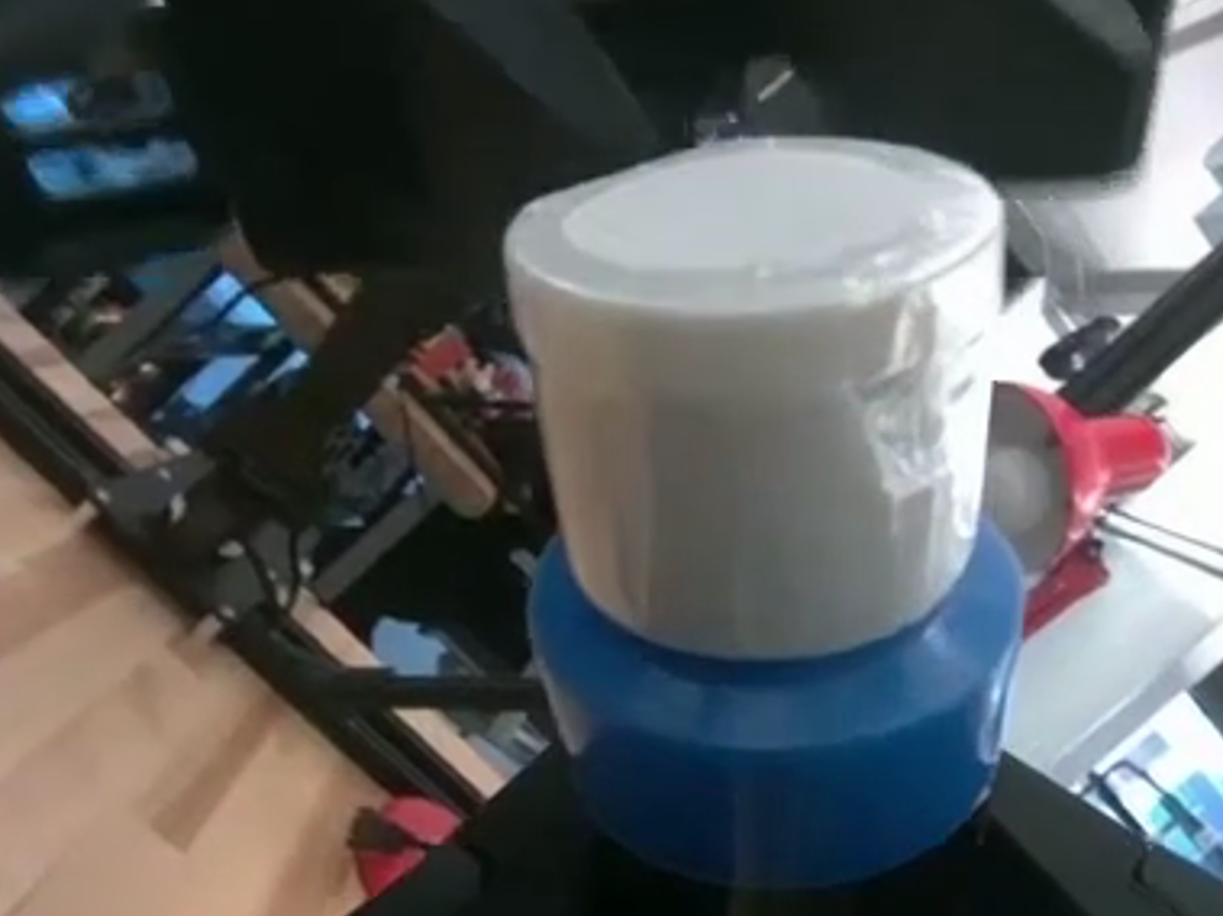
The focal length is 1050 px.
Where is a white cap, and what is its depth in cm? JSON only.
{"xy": [756, 285], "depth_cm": 5.3}
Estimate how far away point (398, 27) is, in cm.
9.7
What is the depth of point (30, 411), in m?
0.702
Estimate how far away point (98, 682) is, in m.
0.575
